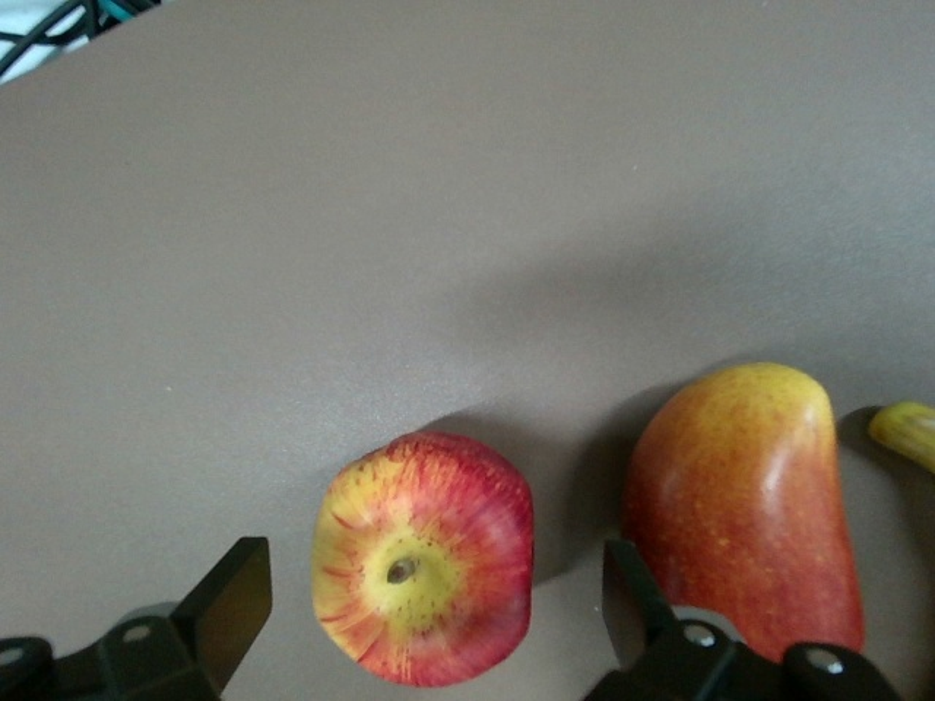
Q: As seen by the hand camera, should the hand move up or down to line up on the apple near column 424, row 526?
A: up
